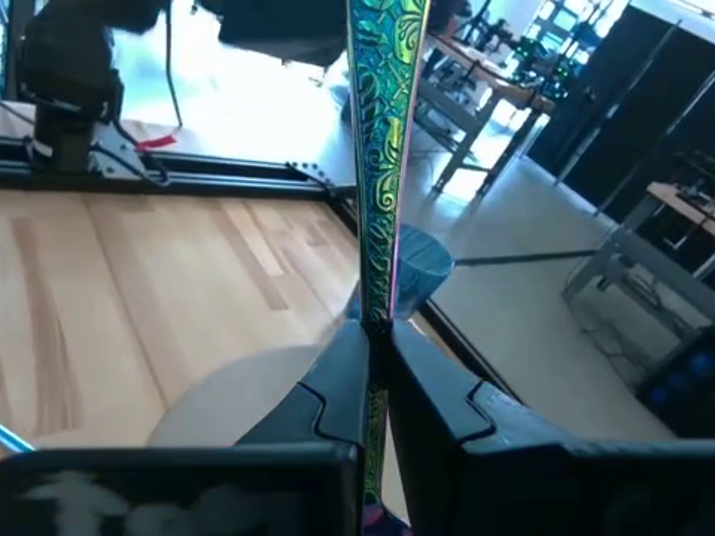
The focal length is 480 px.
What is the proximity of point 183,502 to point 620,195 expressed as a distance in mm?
5363

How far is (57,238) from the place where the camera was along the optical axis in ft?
1.47

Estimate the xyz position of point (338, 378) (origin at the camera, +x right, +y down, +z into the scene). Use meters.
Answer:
(-0.003, 0.017, 0.076)

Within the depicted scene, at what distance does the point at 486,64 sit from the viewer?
133.48 inches

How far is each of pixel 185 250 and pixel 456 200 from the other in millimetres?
3238

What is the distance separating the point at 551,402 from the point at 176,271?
2.00 m

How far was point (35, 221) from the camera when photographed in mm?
453

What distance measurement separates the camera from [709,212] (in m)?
2.53

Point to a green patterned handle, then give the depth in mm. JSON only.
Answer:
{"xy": [382, 164], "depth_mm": 94}

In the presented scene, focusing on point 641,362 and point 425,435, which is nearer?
point 425,435

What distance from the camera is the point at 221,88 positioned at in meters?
2.94

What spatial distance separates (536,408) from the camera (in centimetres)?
203.6

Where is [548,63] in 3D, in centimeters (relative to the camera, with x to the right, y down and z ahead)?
(144.7, -155.0, 368.3)

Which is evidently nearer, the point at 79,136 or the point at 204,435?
the point at 204,435

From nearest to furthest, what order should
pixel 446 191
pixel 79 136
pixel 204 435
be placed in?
pixel 204 435, pixel 79 136, pixel 446 191

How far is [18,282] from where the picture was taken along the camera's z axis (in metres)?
0.39

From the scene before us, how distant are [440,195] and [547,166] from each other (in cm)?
220.6

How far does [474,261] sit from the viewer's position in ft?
9.48
